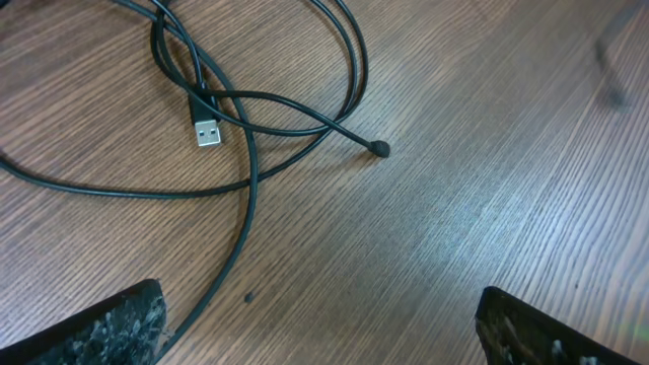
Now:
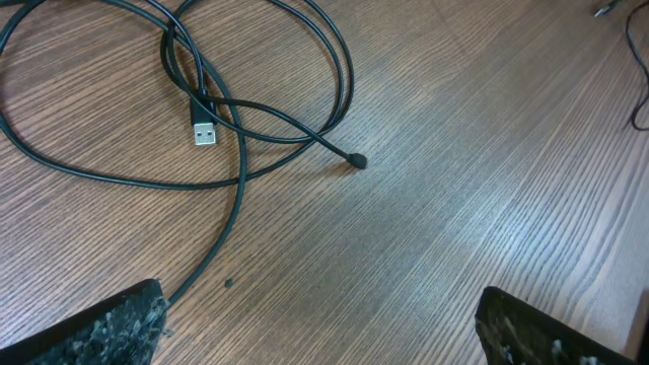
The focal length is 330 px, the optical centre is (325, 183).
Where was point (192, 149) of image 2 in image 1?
[195, 151]
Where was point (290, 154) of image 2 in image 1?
[305, 148]
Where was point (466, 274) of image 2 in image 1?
[508, 264]
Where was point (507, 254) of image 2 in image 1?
[551, 239]
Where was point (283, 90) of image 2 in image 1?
[291, 77]
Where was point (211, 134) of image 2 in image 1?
[215, 132]
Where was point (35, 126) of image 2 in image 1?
[19, 140]
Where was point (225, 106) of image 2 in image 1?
[228, 100]
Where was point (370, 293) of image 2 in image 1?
[405, 294]
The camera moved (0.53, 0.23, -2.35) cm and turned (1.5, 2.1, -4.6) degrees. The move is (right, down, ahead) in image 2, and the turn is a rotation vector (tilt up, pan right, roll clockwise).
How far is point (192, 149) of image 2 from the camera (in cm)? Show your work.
In image 1: (195, 151)
Lens distortion: small
Without the rotation = (195, 151) rotated by (-1.5, -2.1, 4.6) degrees = (184, 148)
Parallax in x = 184 - 192 = -8 px, too small to triangulate
Depth ≈ 20.0 cm
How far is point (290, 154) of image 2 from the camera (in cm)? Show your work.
In image 1: (305, 148)
Lens distortion: small
Without the rotation = (305, 148) rotated by (-1.5, -2.1, 4.6) degrees = (295, 155)
Parallax in x = 295 - 290 = 5 px, too small to triangulate
Depth ≈ 22.5 cm
